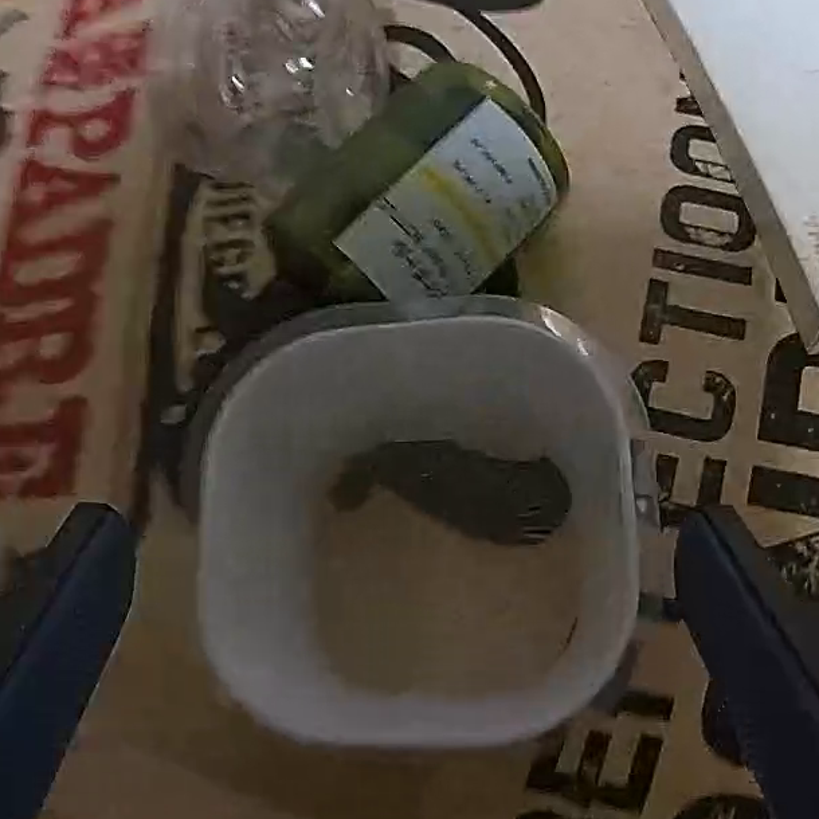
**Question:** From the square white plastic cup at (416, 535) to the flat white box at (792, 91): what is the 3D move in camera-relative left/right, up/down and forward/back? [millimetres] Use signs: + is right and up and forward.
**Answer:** (90, 96, 15)

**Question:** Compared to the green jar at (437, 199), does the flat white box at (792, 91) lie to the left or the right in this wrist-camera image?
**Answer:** right

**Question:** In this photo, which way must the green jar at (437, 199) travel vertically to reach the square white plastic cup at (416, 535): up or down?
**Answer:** down

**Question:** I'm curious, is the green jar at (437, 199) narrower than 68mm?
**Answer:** yes

